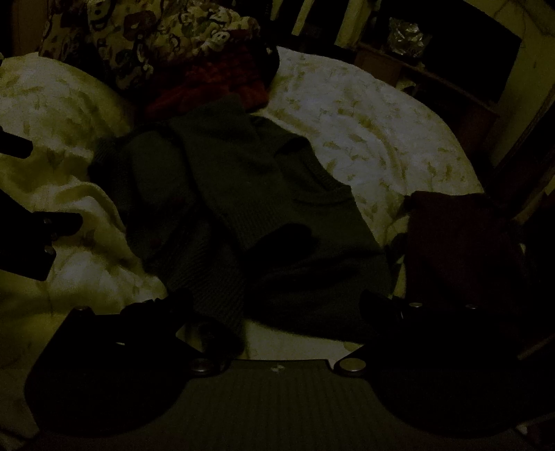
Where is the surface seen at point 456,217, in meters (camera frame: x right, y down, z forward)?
(0.250, -0.015, 0.307)

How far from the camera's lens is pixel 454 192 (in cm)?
43.7

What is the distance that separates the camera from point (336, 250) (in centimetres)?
24.1

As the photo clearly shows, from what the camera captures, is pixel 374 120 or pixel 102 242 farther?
pixel 374 120

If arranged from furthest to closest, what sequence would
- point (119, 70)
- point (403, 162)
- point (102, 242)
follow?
point (403, 162), point (119, 70), point (102, 242)

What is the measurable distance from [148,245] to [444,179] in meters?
0.540

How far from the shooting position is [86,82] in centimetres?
30.6

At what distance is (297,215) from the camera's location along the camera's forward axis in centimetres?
24.4

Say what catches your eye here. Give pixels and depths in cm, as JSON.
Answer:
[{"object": "dark red garment", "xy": [461, 236], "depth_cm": 27.8}]

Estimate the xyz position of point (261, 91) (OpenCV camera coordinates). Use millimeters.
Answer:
(-48, -334, 571)

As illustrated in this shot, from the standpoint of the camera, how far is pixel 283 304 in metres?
0.226

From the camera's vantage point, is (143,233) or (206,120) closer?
(143,233)

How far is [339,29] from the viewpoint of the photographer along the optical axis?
4.365 ft

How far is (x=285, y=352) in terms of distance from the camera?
21.1 centimetres

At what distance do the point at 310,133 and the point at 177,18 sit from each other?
408mm

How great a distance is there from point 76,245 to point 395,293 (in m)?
0.339

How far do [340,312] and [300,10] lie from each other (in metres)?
1.889

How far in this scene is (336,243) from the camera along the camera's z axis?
251 millimetres
